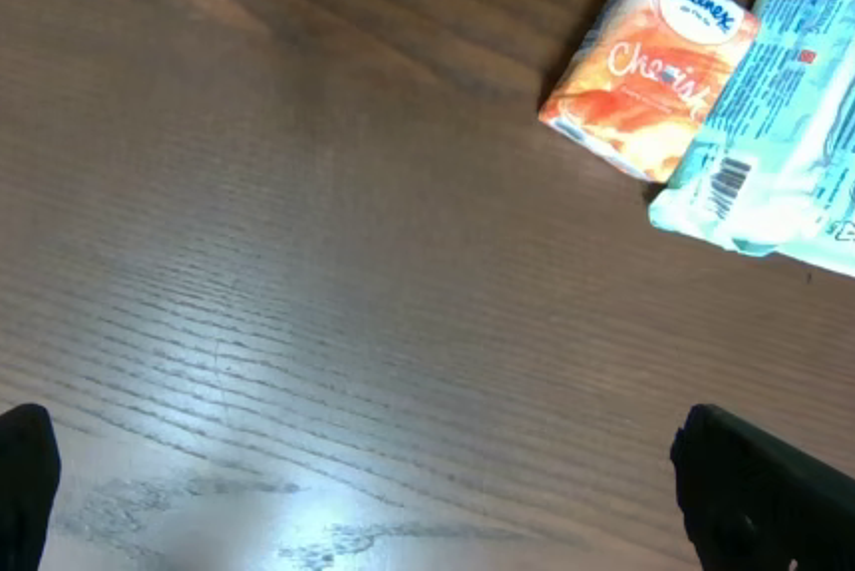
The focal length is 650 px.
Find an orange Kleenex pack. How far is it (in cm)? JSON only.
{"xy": [659, 56], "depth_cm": 24.1}
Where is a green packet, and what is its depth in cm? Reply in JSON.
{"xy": [768, 190], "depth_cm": 24.8}
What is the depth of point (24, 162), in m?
0.256
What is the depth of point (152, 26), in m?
0.255
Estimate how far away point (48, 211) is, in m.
0.259
